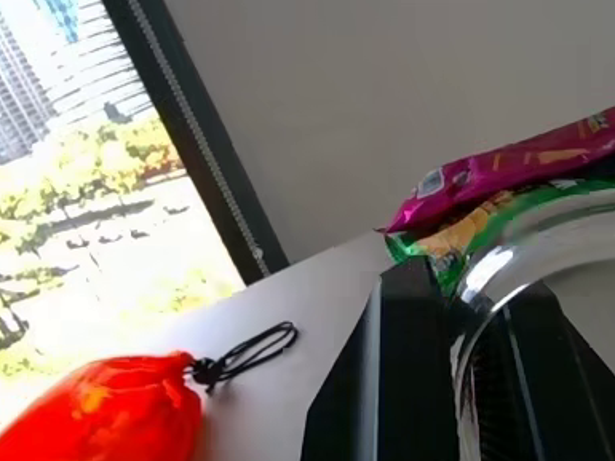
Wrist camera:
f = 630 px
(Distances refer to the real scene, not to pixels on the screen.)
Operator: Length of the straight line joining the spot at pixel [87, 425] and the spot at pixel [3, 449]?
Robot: ~0.031 m.
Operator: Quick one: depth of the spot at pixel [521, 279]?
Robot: ~0.077 m.
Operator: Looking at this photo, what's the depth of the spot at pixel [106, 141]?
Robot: ~1.147 m.
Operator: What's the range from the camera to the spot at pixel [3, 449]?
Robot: ~0.252 m.
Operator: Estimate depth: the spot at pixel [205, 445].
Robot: ~0.297 m.
